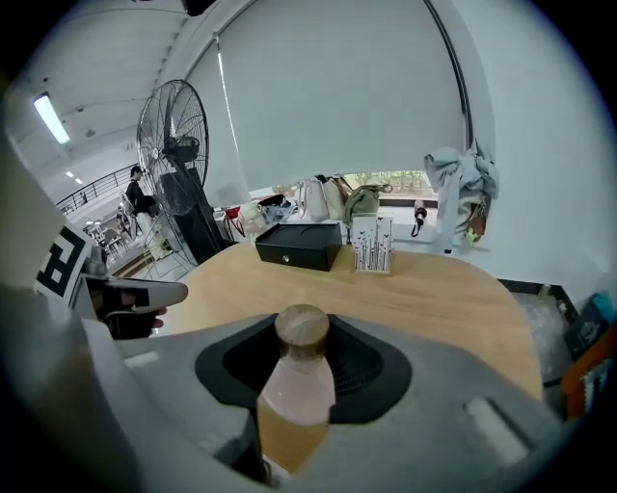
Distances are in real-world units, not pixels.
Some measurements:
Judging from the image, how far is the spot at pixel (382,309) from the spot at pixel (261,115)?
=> 1399 millimetres.
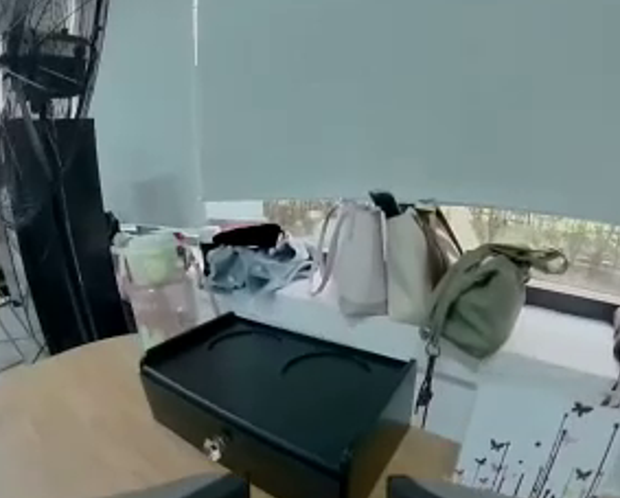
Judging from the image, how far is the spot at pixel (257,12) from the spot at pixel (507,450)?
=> 1303 millimetres.
